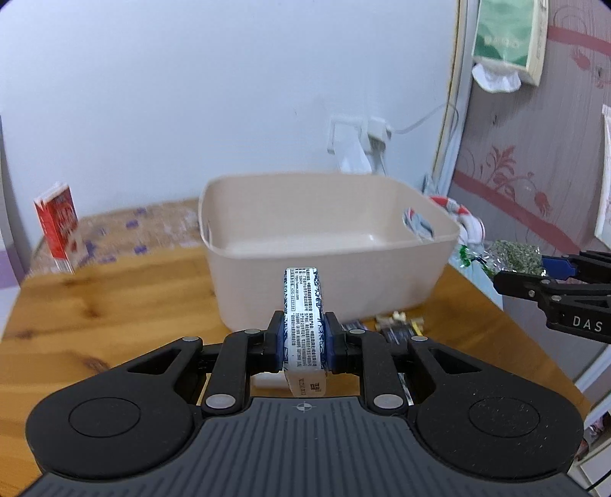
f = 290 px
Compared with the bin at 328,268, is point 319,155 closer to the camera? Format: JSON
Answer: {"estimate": false}
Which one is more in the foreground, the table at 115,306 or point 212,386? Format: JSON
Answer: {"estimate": "point 212,386"}
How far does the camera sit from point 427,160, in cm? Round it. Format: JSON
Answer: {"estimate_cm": 81}
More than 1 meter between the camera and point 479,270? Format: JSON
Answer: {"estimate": false}
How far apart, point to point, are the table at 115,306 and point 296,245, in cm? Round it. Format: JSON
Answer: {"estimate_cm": 29}
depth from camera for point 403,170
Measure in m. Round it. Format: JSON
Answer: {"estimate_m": 0.79}
